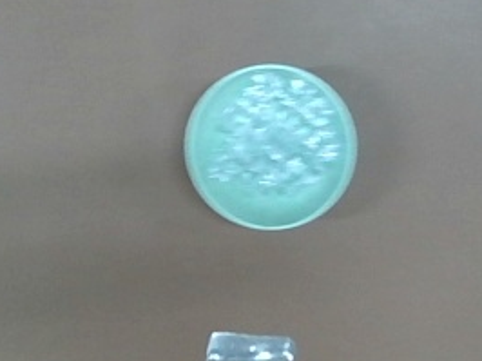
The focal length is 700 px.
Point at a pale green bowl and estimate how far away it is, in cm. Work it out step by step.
Position in the image: (270, 138)
Opposite edges: (185, 146), (356, 146)
Apparent span = 356 - 185 = 171 px
Actual span ≈ 13.9 cm
Depth = focal length × actual span / apparent span = 700 × 13.9 / 171 = 56.9 cm
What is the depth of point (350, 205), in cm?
62.3
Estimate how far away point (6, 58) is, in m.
0.617
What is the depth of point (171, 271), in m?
0.638
